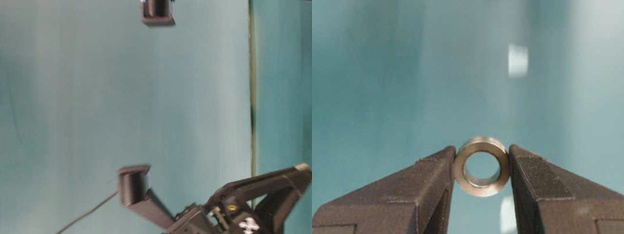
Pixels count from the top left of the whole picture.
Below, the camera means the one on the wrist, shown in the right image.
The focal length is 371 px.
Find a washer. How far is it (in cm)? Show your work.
Position in the image: (481, 187)
Opposite edges: (481, 136), (481, 196)
Size in the image = 196 − 136 = 60 px
Actual size ≈ 2.6 cm
Depth = focal length × actual size / size in the image = 371 × 2.6 / 60 = 16.1 cm
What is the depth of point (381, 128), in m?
0.223
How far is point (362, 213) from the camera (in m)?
0.080
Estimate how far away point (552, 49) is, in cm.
23.2
